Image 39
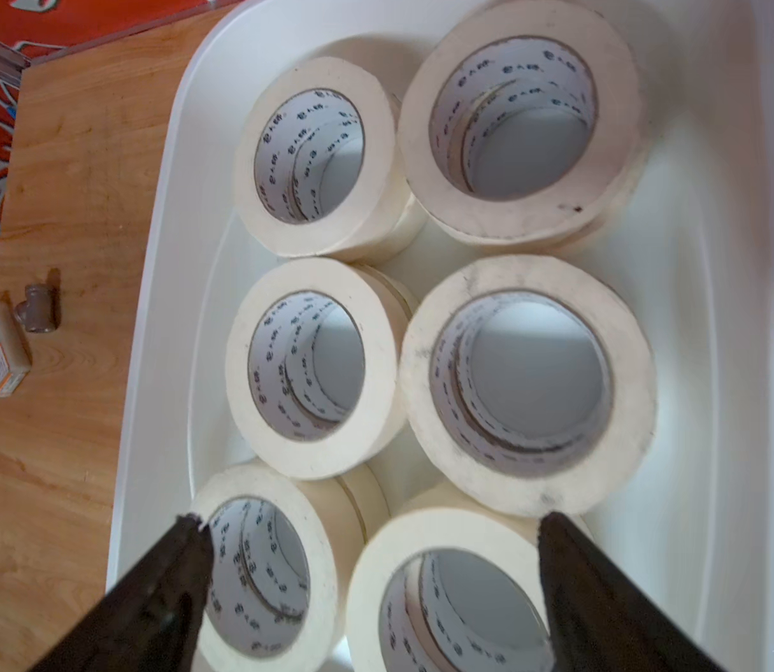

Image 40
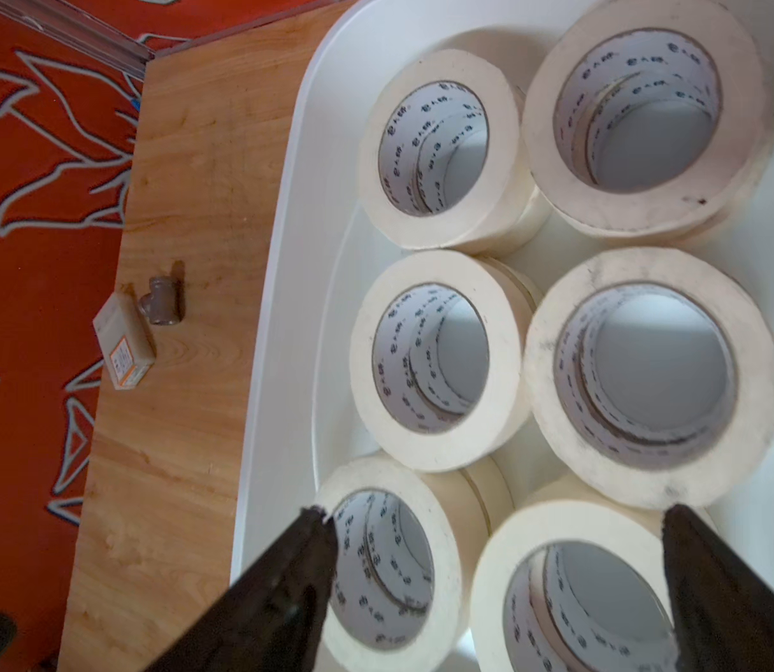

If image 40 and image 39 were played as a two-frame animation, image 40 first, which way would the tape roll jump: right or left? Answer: left
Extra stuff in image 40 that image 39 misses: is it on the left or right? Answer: left
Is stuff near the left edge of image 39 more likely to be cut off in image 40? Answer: no
